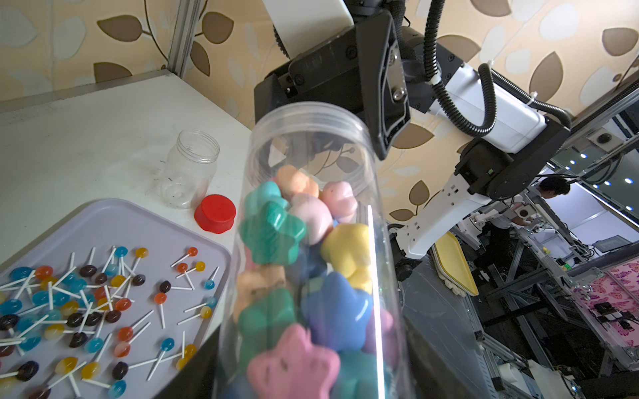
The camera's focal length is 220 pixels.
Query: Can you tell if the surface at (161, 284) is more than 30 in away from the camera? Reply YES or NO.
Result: NO
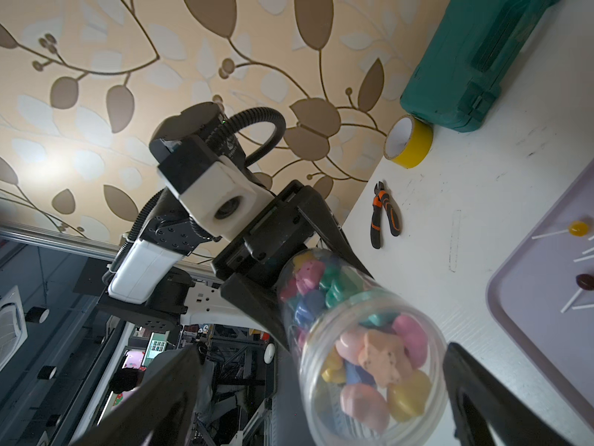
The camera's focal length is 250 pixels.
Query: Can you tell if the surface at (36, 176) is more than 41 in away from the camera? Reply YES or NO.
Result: NO
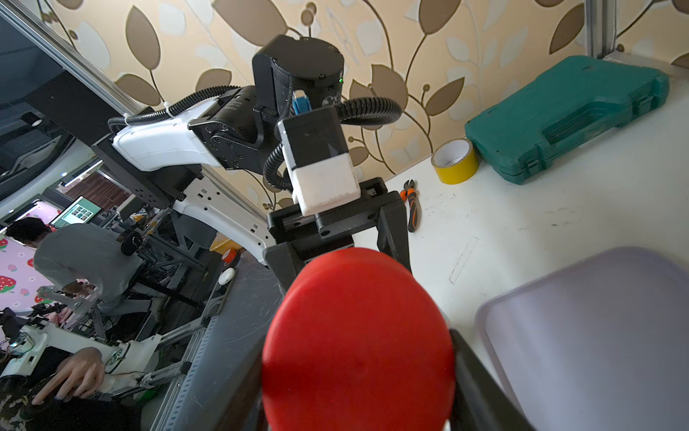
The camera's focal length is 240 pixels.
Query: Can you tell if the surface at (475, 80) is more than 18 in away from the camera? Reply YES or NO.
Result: YES
